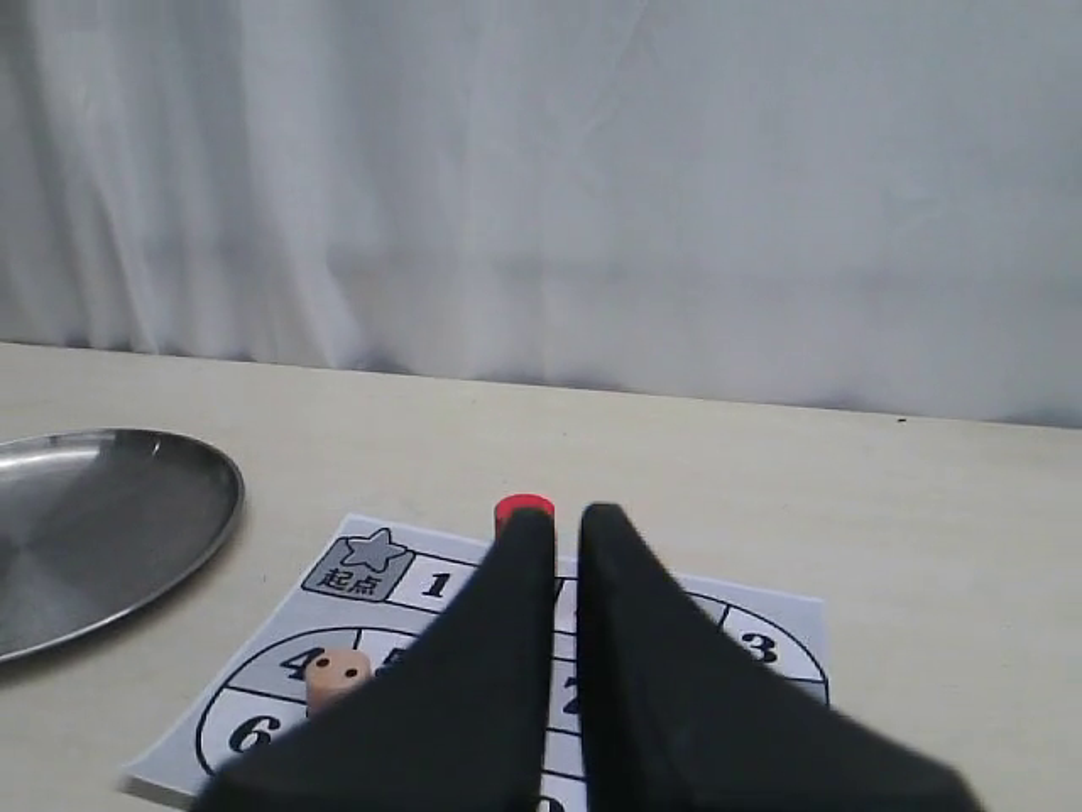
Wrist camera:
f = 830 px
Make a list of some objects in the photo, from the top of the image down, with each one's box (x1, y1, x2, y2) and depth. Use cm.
- white curtain: [0, 0, 1082, 425], 65.1 cm
- silver metal tray: [0, 430, 245, 663], 54.3 cm
- white numbered mat: [125, 514, 830, 812], 48.8 cm

